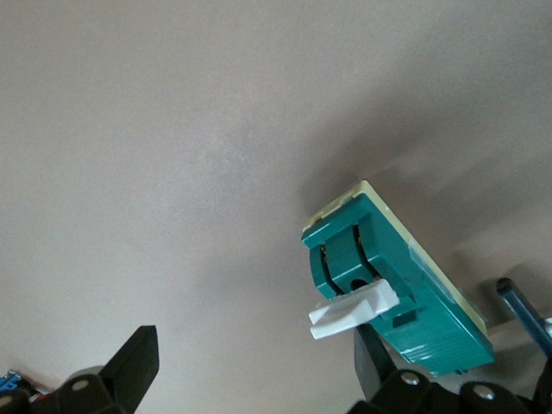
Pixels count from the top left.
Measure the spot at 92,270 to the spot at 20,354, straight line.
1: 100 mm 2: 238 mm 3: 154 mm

2

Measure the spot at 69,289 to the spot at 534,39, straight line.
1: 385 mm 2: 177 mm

1

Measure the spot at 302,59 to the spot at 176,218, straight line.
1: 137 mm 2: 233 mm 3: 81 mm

1

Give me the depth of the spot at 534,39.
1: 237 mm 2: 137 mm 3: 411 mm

2

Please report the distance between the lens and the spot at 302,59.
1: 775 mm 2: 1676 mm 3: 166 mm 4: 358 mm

3

